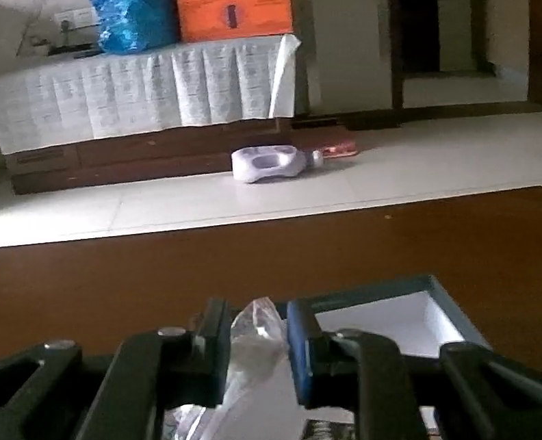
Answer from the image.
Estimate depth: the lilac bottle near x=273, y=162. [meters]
1.912 m
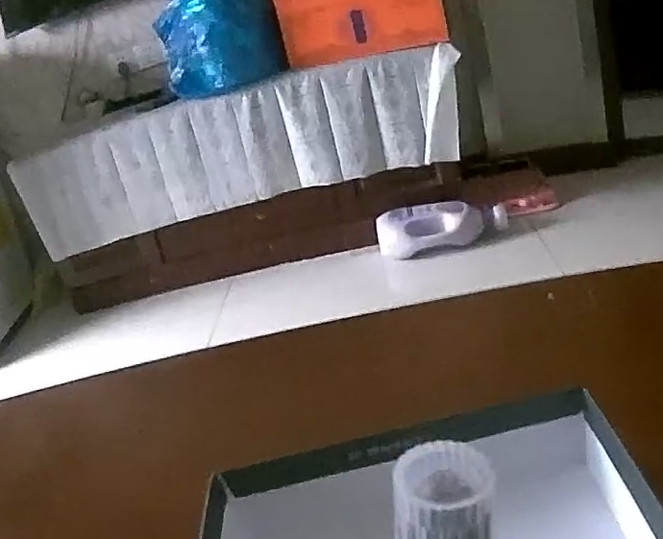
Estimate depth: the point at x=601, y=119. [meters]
2.282 m
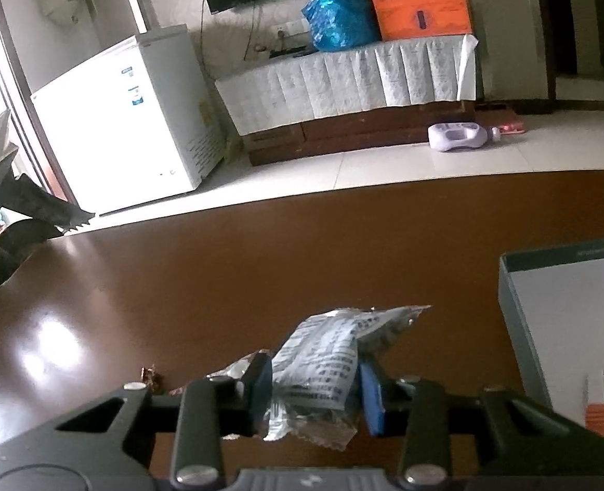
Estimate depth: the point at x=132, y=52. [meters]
1.592 m
